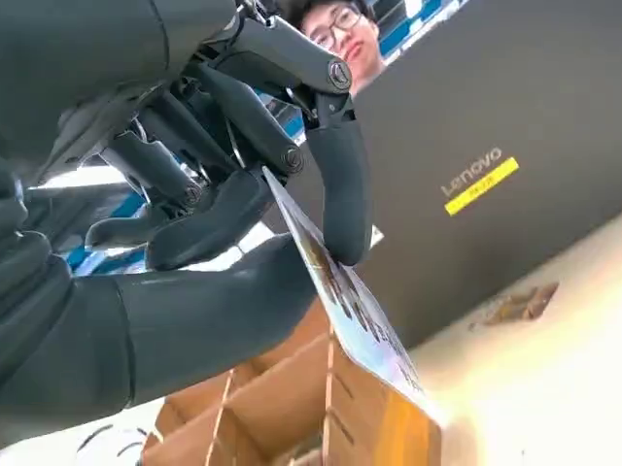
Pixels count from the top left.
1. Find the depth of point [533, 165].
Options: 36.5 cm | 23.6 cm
36.5 cm
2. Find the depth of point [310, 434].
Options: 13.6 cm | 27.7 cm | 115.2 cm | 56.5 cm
27.7 cm
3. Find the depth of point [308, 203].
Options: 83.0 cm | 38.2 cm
38.2 cm
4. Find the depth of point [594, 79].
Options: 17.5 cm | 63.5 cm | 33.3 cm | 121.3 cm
33.3 cm
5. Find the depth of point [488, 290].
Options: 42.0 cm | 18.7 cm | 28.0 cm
42.0 cm
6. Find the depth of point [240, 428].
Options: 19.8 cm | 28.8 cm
28.8 cm
